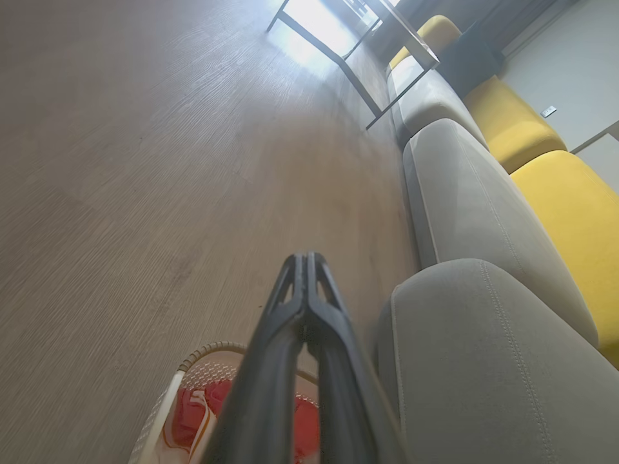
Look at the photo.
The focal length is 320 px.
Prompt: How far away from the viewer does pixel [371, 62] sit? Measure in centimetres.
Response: 248.2cm

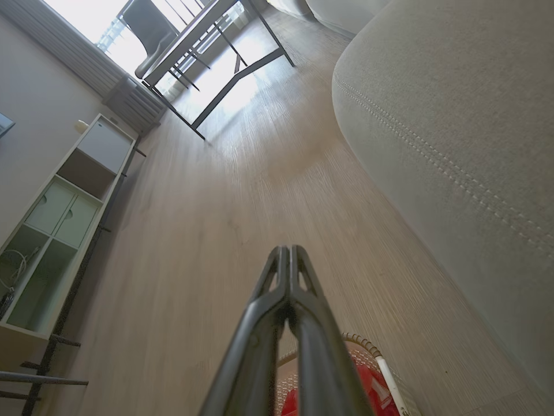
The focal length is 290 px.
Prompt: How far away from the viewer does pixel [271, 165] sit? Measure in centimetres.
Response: 105.1cm

